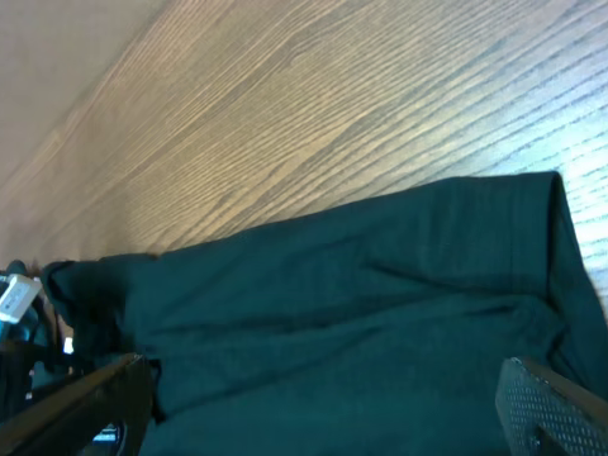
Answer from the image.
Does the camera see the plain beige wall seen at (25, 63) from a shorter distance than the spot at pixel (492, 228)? No
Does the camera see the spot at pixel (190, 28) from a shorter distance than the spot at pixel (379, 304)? No
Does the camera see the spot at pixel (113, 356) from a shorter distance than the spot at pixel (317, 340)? No
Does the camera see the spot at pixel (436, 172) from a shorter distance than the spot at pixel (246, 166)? Yes
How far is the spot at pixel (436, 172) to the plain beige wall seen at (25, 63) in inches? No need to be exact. About 21 in
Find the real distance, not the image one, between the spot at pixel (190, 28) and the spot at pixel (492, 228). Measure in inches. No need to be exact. About 15 in
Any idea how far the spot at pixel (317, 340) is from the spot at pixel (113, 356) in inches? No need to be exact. About 12 in
